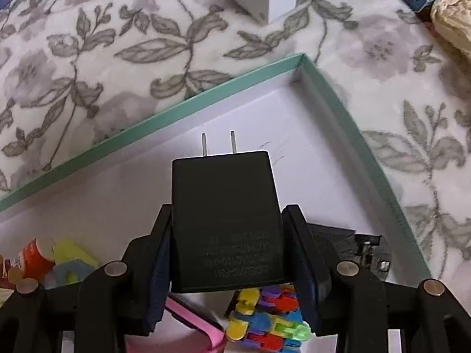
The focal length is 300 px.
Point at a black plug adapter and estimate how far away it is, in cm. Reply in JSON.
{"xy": [227, 226], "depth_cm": 10.1}
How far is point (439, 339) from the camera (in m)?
0.04
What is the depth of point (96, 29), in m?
0.25
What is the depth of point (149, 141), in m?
0.19
